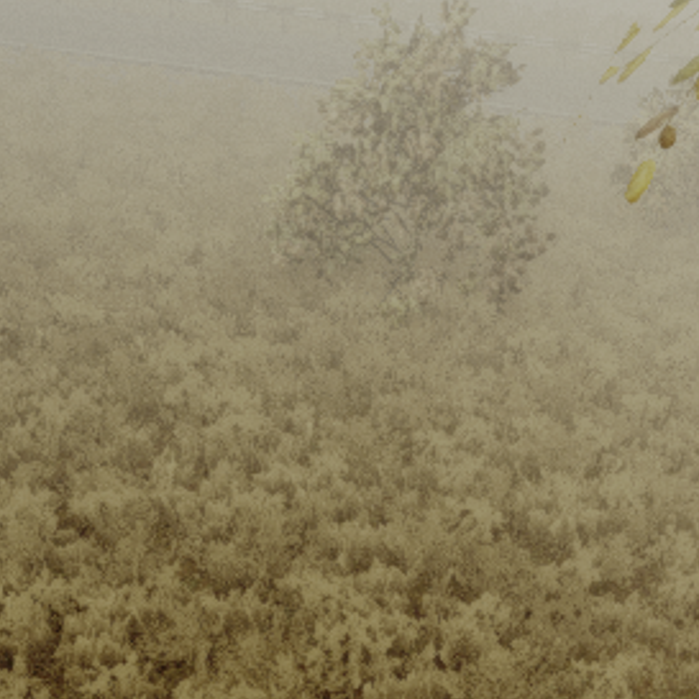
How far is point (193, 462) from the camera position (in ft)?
28.1

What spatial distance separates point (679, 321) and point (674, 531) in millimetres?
4074

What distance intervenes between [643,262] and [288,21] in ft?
77.5

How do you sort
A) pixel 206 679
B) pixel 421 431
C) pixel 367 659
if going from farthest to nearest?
1. pixel 421 431
2. pixel 367 659
3. pixel 206 679

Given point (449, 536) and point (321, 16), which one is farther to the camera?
point (321, 16)

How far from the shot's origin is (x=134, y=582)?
6.81 meters

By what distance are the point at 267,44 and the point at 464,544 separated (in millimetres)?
23723

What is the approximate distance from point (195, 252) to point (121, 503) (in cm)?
673

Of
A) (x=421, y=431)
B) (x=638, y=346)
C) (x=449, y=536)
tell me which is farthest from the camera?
(x=638, y=346)

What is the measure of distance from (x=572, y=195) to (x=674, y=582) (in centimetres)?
999

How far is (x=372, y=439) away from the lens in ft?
27.0

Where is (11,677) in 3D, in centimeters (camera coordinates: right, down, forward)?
(-213, 215, 570)

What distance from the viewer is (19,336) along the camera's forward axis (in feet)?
36.6

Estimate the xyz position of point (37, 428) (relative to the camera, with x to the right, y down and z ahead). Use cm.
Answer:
(-289, 81, 859)

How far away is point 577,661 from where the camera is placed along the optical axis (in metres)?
6.26

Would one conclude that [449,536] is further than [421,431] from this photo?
No

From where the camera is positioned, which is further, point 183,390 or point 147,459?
point 183,390

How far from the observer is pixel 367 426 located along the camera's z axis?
26.7 feet

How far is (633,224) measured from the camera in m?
14.2

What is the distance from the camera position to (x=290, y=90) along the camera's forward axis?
923 inches

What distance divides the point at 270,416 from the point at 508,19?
1079 inches

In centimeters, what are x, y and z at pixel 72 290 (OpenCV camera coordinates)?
(-316, -64, 1075)

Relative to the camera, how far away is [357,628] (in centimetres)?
588
